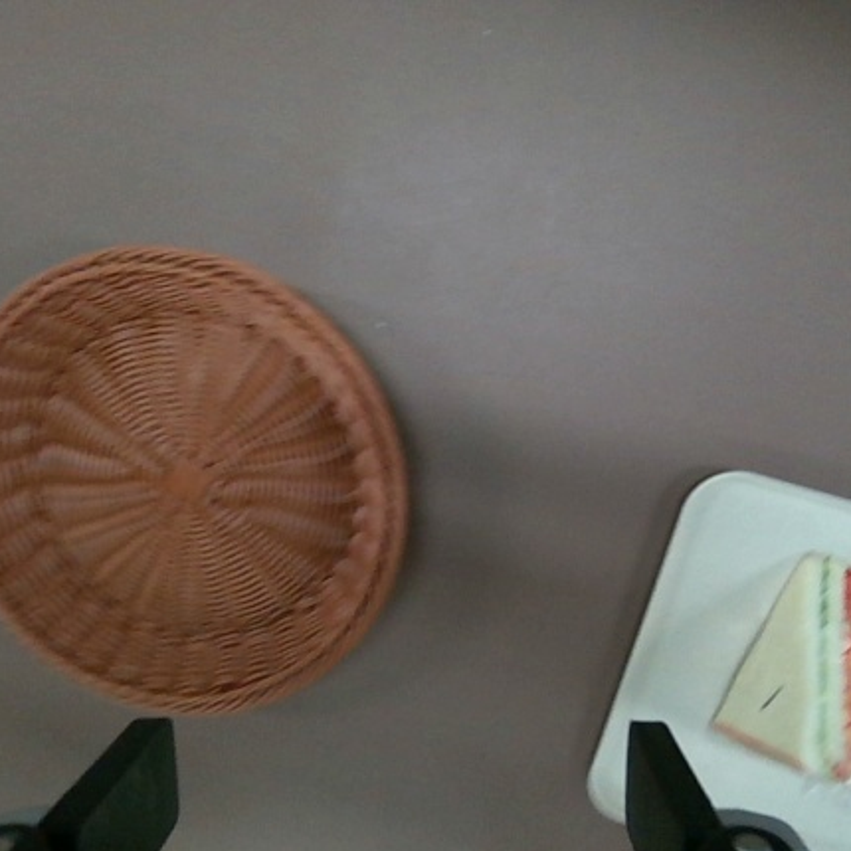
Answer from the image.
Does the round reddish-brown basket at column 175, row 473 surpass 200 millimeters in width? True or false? True.
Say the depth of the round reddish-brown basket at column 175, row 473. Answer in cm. Approx. 51.0 centimeters.
